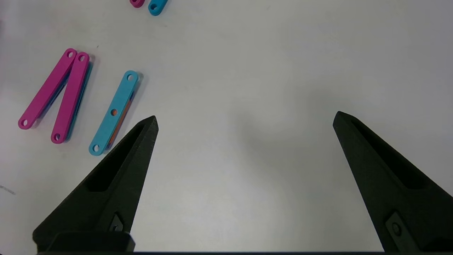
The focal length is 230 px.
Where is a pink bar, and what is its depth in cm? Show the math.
Position in the image: (36, 106)
Opposite edges: (22, 128), (75, 50)
Span in pixels = √((75 − 22)² + (128 − 50)²) = 94 px
Physical span ≈ 12.9 cm
Depth = focal length × physical span ÷ span in pixels = 230 × 12.9 ÷ 94 = 31.6 cm
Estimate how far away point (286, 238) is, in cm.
25.0
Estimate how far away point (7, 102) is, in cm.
33.5
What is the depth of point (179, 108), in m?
0.295
